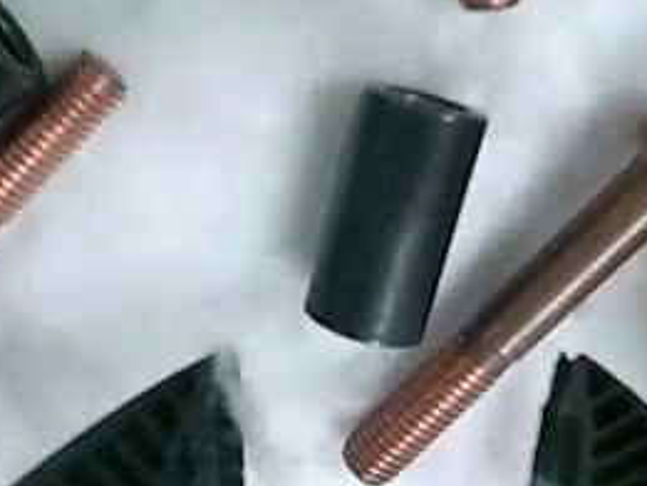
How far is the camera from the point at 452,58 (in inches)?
6.35

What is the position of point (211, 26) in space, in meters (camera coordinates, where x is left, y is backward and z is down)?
(0.016, -0.161, -0.031)

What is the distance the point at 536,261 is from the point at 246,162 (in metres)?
0.045

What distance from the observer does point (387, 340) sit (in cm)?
16.0

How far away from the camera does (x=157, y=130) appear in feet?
0.539

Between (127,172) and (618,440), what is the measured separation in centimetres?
8.4

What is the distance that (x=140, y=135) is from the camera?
0.164 meters

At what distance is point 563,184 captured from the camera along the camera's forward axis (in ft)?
0.543

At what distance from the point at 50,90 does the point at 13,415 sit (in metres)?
0.052

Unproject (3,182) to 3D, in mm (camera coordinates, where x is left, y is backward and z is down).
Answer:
(45, -159, -9)

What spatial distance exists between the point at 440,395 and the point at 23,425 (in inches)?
2.56

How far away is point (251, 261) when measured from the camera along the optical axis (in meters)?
0.169

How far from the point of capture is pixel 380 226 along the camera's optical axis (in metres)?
0.156

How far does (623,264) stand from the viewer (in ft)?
0.532

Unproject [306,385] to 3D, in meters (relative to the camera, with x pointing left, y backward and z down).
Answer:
(0.003, -0.173, 0.022)

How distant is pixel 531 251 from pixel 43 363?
0.077 m

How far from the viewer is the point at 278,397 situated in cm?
17.4
